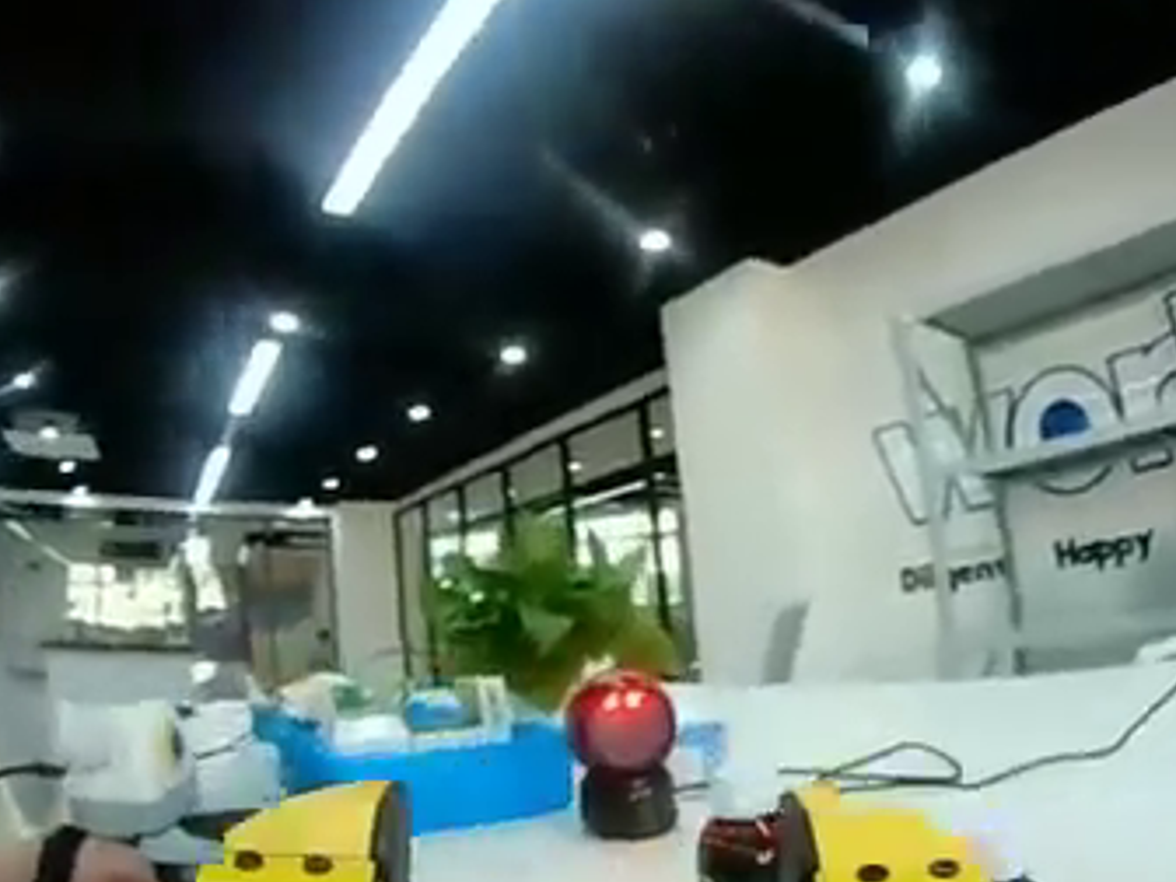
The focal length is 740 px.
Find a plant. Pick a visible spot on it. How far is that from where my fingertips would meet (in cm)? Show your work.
Where the fingertips would meet: at (680, 739), depth ≈ 12.8 cm
Plant: at (530, 617), depth ≈ 90.4 cm
Ahead = object depth − fingertip depth = 90.4 − 12.8 = 77.6 cm
Right of the fingertips ≈ -12.1 cm
Down from the fingertips ≈ 17.1 cm
Distance = √(ahead² + right² + down²) = √(77.6² + (-12.1)² + 17.1²) = 80.4 cm
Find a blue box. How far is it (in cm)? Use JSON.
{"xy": [467, 785], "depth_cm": 59.3}
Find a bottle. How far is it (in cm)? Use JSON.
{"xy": [740, 880], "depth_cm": 26.4}
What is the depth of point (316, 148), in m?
2.847
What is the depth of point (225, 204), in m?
3.085
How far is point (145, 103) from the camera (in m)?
2.327
